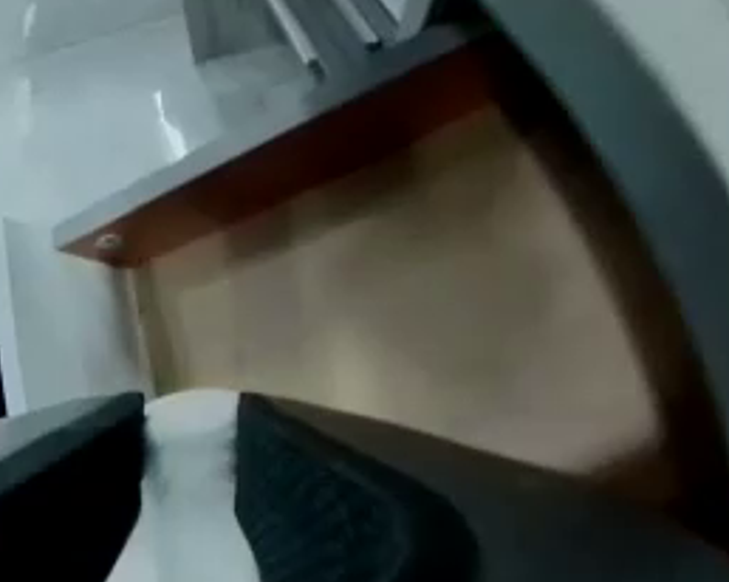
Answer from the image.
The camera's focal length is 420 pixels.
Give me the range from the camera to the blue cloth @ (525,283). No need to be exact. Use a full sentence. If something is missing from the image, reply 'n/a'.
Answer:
n/a
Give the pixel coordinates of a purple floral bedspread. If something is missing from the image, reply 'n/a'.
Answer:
n/a
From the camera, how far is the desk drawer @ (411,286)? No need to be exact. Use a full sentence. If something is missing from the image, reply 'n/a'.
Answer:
The photo places the desk drawer @ (411,286) at a depth of 190 millimetres.
